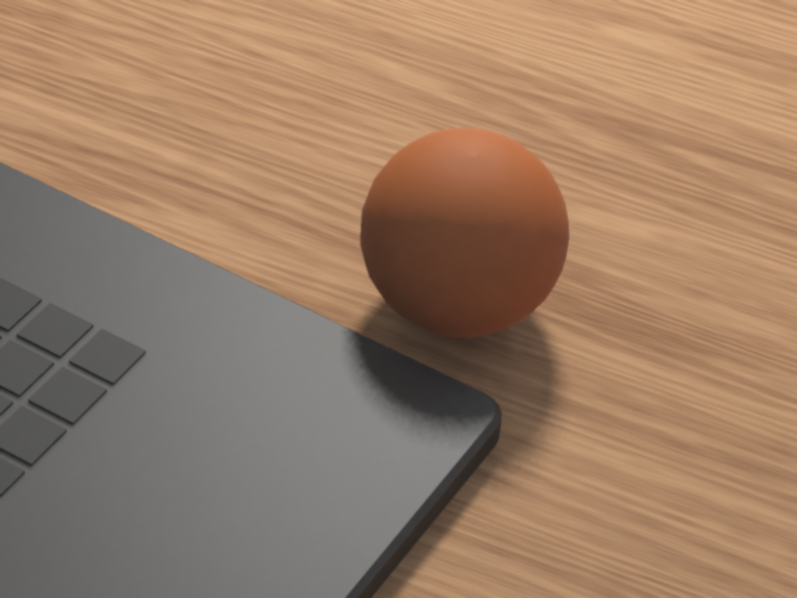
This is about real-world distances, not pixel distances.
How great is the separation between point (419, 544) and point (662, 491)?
7.4 cm

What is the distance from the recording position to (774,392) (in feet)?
2.379

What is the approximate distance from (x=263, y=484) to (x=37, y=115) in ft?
0.618

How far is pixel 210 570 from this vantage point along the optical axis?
648 mm

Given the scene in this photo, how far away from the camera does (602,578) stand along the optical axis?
669mm

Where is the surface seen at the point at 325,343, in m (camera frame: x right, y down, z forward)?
(-0.022, 0.013, 0.712)

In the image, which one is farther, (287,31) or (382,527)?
(287,31)

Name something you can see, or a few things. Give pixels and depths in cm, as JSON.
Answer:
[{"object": "ball", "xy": [464, 232], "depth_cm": 69.0}]

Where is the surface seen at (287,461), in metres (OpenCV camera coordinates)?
(-0.031, 0.046, 0.677)

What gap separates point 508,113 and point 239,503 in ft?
0.676

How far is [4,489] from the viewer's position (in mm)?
663

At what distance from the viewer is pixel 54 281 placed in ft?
2.376

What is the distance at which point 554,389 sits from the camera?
2.364ft

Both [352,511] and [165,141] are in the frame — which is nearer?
[352,511]

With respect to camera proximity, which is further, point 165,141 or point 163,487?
point 165,141

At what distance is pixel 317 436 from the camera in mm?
685

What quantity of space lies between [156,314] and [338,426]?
2.72 inches

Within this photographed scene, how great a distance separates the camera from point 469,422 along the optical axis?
0.692m
